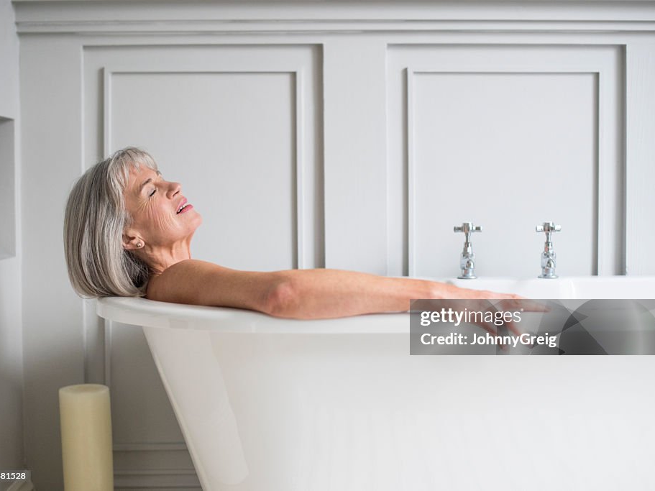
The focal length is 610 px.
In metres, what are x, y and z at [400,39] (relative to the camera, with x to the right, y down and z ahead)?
(0.21, -0.61, 1.80)

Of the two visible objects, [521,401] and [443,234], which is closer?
[521,401]

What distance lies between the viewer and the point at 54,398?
1820 mm

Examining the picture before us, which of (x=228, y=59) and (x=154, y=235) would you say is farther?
(x=228, y=59)

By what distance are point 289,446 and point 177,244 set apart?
18.7 inches

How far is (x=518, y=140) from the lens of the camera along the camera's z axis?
6.04 ft

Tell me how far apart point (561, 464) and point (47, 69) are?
5.54 feet

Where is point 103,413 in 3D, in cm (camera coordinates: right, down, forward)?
(-59, 44, 162)

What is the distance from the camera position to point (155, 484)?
6.00 feet

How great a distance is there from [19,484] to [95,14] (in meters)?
1.36

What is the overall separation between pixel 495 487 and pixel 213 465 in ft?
1.74

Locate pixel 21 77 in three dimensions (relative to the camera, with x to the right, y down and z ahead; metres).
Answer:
(-0.89, -0.49, 1.80)

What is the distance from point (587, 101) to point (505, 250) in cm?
51

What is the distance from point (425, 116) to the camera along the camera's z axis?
6.01 feet

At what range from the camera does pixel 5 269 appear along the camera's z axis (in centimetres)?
172

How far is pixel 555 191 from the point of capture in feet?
6.06

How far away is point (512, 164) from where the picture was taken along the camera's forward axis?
6.05 feet

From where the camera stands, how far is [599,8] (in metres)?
1.79

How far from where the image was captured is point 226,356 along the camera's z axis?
1.09 meters

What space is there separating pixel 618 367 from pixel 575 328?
134 millimetres

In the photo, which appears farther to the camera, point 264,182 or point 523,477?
point 264,182
